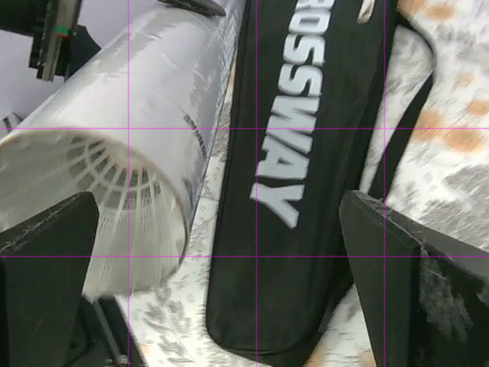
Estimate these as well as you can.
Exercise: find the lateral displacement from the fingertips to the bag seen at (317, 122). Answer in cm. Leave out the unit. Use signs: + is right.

+10.4

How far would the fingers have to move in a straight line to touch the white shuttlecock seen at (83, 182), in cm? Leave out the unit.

4.9

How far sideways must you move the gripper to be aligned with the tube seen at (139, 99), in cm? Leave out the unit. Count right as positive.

-2.5

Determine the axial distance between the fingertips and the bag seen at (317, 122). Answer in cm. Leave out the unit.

23.5

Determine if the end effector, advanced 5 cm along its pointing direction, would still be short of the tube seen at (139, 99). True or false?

False

